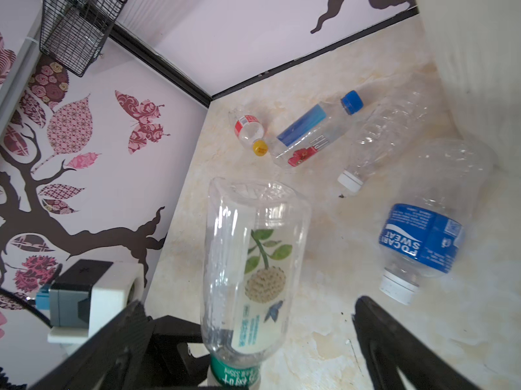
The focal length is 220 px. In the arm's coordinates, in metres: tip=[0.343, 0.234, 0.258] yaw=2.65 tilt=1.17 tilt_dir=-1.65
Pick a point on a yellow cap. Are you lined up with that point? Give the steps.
Yellow cap: pixel (259, 147)
Going straight down, the gripper lands at: (398, 323)
Gap right in the image ≈ -0.156 m
Gap up in the image ≈ 0.298 m
Image right, in the arm's axes = (cos(yaw), sin(yaw)) = (cos(2.65), sin(2.65)) = (-0.882, 0.472)
Image up, in the arm's axes = (-sin(yaw), cos(yaw)) = (-0.472, -0.882)
Move = gap right * image right + gap up * image up = -0.156 * (-0.882, 0.472) + 0.298 * (-0.472, -0.882) = (-0.003, -0.336) m
Goal = tip + move = (0.343, 0.234) + (-0.003, -0.336) = (0.340, -0.102) m
Distance to move = sqrt((-0.003)^2 + (-0.336)^2) = 0.336 m
Lined up (within 0.02 m)? 0.336 >= 0.02, so no
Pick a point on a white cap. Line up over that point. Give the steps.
White cap: pixel (396, 287)
Going straight down, the gripper lands at: (398, 323)
Gap right in the image ≈ 0.018 m
Gap up in the image ≈ 0.029 m
Image right, in the arm's axes = (cos(yaw), sin(yaw)) = (cos(2.65), sin(2.65)) = (-0.882, 0.472)
Image up, in the arm's axes = (-sin(yaw), cos(yaw)) = (-0.472, -0.882)
Move = gap right * image right + gap up * image up = 0.018 * (-0.882, 0.472) + 0.029 * (-0.472, -0.882) = (-0.030, -0.017) m
Goal = tip + move = (0.343, 0.234) + (-0.030, -0.017) = (0.313, 0.217) m
Distance to move = sqrt((-0.030)^2 + (-0.017)^2) = 0.034 m
Lined up already (within 0.02 m)? 0.034 >= 0.02, so no
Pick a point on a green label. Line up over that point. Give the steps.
Green label: pixel (231, 377)
Going straight down, the gripper lands at: (398, 323)
Gap right in the image ≈ -0.066 m
Gap up in the image ≈ -0.033 m
Image right, in the arm's axes = (cos(yaw), sin(yaw)) = (cos(2.65), sin(2.65)) = (-0.882, 0.472)
Image up, in the arm's axes = (-sin(yaw), cos(yaw)) = (-0.472, -0.882)
Move = gap right * image right + gap up * image up = -0.066 * (-0.882, 0.472) + (-0.033) * (-0.472, -0.882) = (0.074, -0.002) m
Goal = tip + move = (0.343, 0.234) + (0.074, -0.002) = (0.417, 0.232) m
Distance to move = sqrt(0.074^2 + (-0.002)^2) = 0.074 m
Lined up already (within 0.02 m)? 0.074 >= 0.02, so no
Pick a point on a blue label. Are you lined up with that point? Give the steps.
Blue label: pixel (420, 233)
Going straight down, the gripper lands at: (398, 323)
Gap right in the image ≈ 0.055 m
Gap up in the image ≈ 0.069 m
Image right, in the arm's axes = (cos(yaw), sin(yaw)) = (cos(2.65), sin(2.65)) = (-0.882, 0.472)
Image up, in the arm's axes = (-sin(yaw), cos(yaw)) = (-0.472, -0.882)
Move = gap right * image right + gap up * image up = 0.055 * (-0.882, 0.472) + 0.069 * (-0.472, -0.882) = (-0.081, -0.035) m
Goal = tip + move = (0.343, 0.234) + (-0.081, -0.035) = (0.262, 0.199) m
Distance to move = sqrt((-0.081)^2 + (-0.035)^2) = 0.088 m
Lined up (within 0.02 m)? 0.088 >= 0.02, so no
